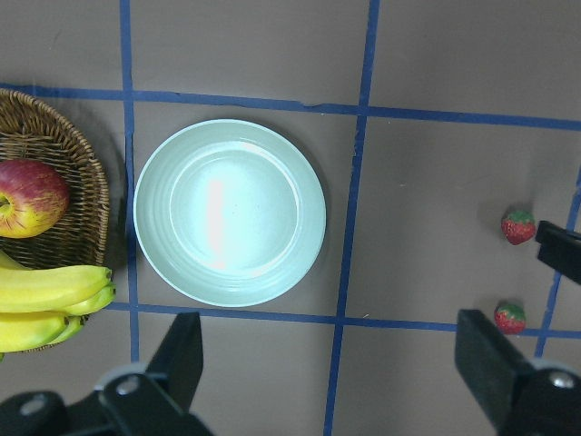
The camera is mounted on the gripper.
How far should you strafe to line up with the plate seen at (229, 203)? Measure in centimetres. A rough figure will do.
left 9
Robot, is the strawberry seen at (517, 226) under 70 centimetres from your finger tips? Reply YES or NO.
YES
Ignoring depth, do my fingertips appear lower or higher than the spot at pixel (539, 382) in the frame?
higher
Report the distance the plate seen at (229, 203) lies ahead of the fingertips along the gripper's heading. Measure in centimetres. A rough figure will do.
29
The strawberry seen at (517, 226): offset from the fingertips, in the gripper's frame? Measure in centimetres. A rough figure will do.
right 21, then down 3, then forward 28
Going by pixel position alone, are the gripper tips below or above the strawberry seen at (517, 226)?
below
